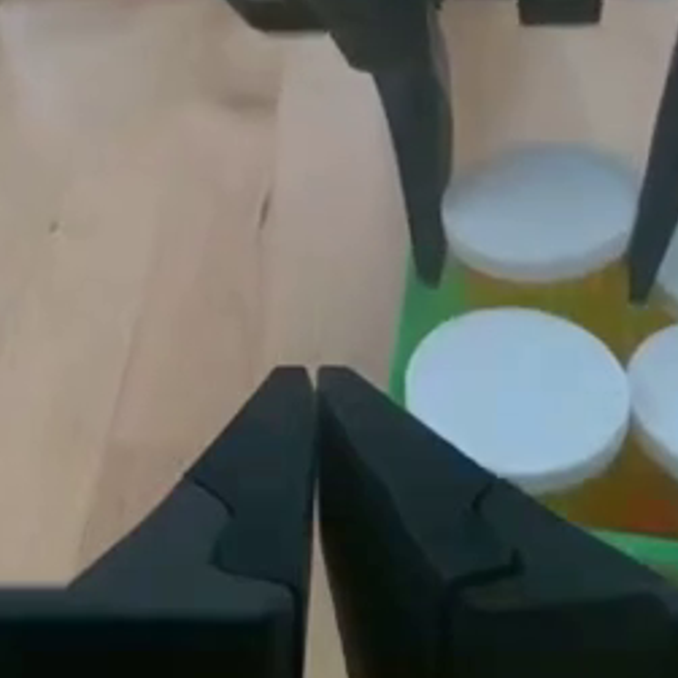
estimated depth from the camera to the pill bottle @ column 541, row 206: 207 millimetres
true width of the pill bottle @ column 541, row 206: 38 millimetres
